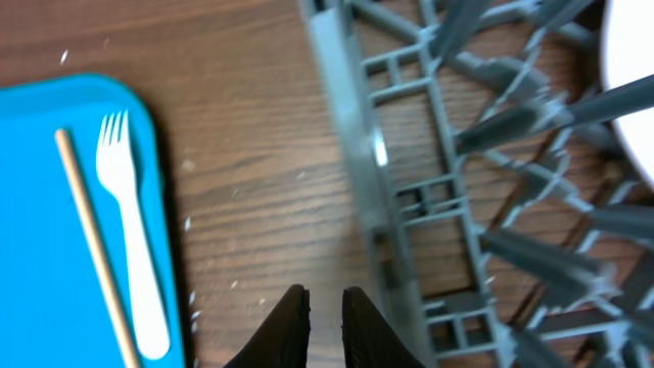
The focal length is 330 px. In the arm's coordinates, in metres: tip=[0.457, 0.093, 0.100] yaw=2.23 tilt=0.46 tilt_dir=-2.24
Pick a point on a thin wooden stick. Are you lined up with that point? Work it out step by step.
Thin wooden stick: at (94, 240)
Where the gripper would land: (345, 243)
Gap right in the picture ~ -0.165 m
Gap up in the picture ~ -0.002 m
Picture right, in the arm's axes = (cos(yaw), sin(yaw)) = (cos(2.23), sin(2.23)) = (-0.612, 0.790)
Picture up, in the arm's axes = (-sin(yaw), cos(yaw)) = (-0.790, -0.612)
Move = gap right * picture right + gap up * picture up = -0.165 * (-0.612, 0.790) + (-0.002) * (-0.790, -0.612) = (0.103, -0.129) m
Goal = tip + move = (0.457, 0.093) + (0.103, -0.129) = (0.560, -0.036) m
Distance to move = sqrt(0.103**2 + (-0.129)**2) = 0.165 m
Lined up (within 0.02 m)? 0.165 >= 0.02, so no
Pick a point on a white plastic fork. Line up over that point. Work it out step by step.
White plastic fork: at (114, 163)
Where the gripper would land: (345, 243)
Gap right in the picture ~ -0.146 m
Gap up in the picture ~ 0.048 m
Picture right, in the arm's axes = (cos(yaw), sin(yaw)) = (cos(2.23), sin(2.23)) = (-0.612, 0.790)
Picture up, in the arm's axes = (-sin(yaw), cos(yaw)) = (-0.790, -0.612)
Move = gap right * picture right + gap up * picture up = -0.146 * (-0.612, 0.790) + 0.048 * (-0.790, -0.612) = (0.051, -0.145) m
Goal = tip + move = (0.457, 0.093) + (0.051, -0.145) = (0.508, -0.052) m
Distance to move = sqrt(0.051**2 + (-0.145)**2) = 0.154 m
Already lined up (within 0.02 m)? 0.154 >= 0.02, so no
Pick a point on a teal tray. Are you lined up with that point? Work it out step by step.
Teal tray: at (55, 325)
Where the gripper would land: (345, 243)
Gap right in the picture ~ -0.197 m
Gap up in the picture ~ -0.061 m
Picture right, in the arm's axes = (cos(yaw), sin(yaw)) = (cos(2.23), sin(2.23)) = (-0.612, 0.790)
Picture up, in the arm's axes = (-sin(yaw), cos(yaw)) = (-0.790, -0.612)
Move = gap right * picture right + gap up * picture up = -0.197 * (-0.612, 0.790) + (-0.061) * (-0.790, -0.612) = (0.169, -0.118) m
Goal = tip + move = (0.457, 0.093) + (0.169, -0.118) = (0.626, -0.025) m
Distance to move = sqrt(0.169**2 + (-0.118)**2) = 0.206 m
Lined up (within 0.02 m)? 0.206 >= 0.02, so no
